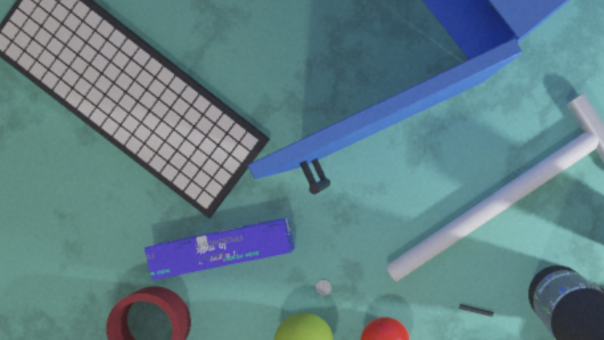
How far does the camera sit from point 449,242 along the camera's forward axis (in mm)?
916

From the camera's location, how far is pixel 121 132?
3.199ft

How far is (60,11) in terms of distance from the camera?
979 millimetres

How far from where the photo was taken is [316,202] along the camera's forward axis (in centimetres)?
96.1

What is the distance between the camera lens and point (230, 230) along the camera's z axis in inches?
37.05

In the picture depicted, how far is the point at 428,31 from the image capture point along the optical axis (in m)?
0.93

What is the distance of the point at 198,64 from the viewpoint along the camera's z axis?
97.5 centimetres
